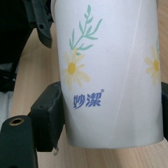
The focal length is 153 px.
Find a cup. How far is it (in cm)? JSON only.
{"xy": [110, 73], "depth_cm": 6.9}
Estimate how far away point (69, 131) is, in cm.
8.0
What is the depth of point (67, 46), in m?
0.074
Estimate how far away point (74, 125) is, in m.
0.077
